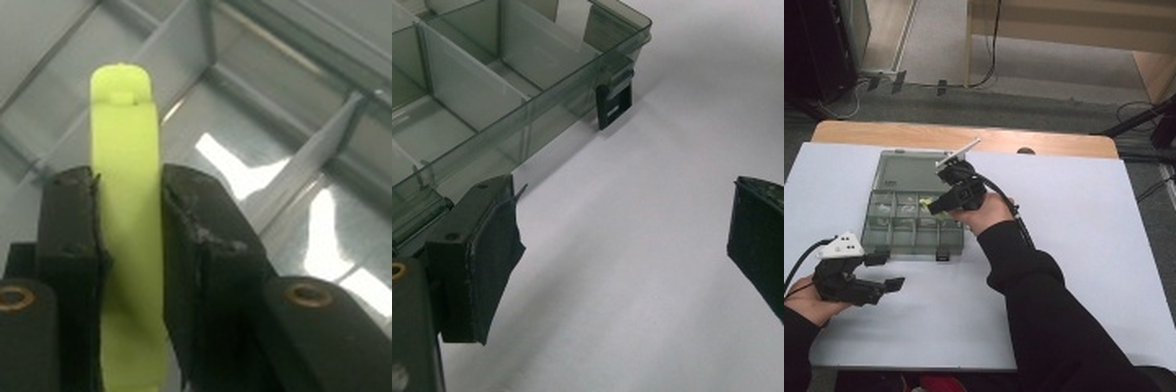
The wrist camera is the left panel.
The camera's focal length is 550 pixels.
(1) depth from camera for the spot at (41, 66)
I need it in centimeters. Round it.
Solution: 19 centimeters
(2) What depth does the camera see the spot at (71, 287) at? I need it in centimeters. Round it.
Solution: 7 centimeters
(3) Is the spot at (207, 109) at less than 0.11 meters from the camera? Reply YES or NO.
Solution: NO
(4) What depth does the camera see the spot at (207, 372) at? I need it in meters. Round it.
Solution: 0.08 meters
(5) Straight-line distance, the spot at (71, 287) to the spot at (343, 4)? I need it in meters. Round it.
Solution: 0.15 meters
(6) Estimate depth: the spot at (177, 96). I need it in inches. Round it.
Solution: 7 inches
